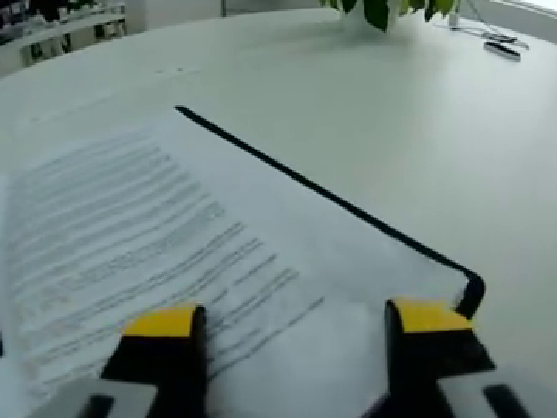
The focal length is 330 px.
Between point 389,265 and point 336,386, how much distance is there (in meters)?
0.063

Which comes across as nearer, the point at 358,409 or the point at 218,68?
the point at 358,409

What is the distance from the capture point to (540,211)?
17.5 cm

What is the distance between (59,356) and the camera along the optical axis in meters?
0.106

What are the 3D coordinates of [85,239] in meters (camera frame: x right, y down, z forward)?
(-0.109, 0.021, 0.161)

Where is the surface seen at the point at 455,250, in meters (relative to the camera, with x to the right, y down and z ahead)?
(0.097, 0.026, 0.160)

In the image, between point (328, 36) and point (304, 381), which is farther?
point (328, 36)

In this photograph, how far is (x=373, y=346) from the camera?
111 millimetres

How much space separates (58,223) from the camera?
17.0cm

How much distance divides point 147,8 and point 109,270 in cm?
273.1

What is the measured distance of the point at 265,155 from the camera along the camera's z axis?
242mm

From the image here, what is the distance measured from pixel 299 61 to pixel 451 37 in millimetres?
551

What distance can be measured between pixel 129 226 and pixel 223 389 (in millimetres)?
108

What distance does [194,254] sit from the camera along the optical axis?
15.4 cm

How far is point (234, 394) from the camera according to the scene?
9.9cm

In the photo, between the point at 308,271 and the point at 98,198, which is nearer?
the point at 308,271

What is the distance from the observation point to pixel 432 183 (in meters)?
0.208

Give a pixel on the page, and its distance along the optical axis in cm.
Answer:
[140,222], 17.3 cm
